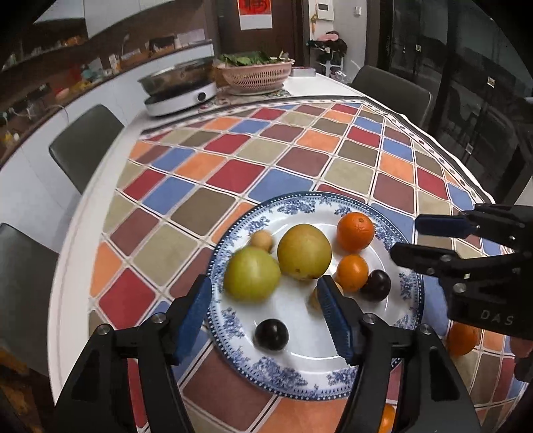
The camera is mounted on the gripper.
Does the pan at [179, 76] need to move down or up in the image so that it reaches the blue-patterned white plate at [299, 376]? down
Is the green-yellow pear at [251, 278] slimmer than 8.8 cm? yes
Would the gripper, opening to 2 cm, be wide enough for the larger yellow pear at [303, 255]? no
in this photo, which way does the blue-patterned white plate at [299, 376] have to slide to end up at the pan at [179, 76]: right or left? left
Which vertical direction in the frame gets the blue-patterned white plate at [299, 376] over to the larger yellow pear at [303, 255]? up
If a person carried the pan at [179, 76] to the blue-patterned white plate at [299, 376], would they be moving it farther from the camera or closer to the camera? closer
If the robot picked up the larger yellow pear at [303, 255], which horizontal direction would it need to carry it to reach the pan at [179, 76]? left
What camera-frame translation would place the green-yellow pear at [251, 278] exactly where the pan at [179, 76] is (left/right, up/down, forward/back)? left: 23.1 cm, up: 46.3 cm and forward: 27.7 cm
